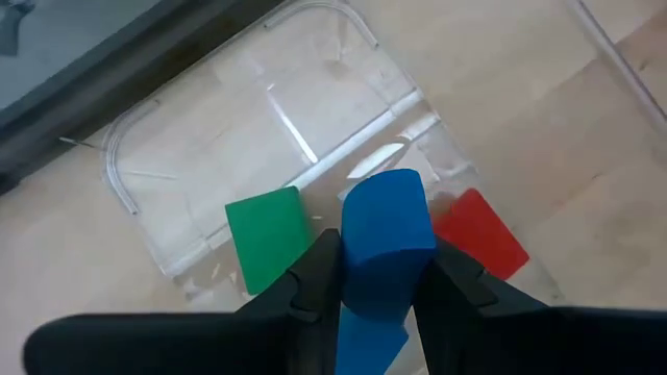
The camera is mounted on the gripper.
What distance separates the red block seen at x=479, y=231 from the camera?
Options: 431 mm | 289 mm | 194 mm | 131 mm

131 mm

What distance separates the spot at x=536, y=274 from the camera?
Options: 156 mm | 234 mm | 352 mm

156 mm

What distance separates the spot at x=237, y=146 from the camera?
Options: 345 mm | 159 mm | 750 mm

159 mm

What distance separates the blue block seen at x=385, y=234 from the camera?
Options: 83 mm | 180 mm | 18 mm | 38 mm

83 mm

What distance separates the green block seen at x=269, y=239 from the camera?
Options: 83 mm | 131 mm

131 mm

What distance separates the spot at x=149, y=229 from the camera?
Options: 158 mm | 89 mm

158 mm

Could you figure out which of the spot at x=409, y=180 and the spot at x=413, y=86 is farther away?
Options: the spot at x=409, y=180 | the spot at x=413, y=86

the spot at x=413, y=86

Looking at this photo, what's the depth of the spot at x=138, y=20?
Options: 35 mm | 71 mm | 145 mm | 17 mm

145 mm

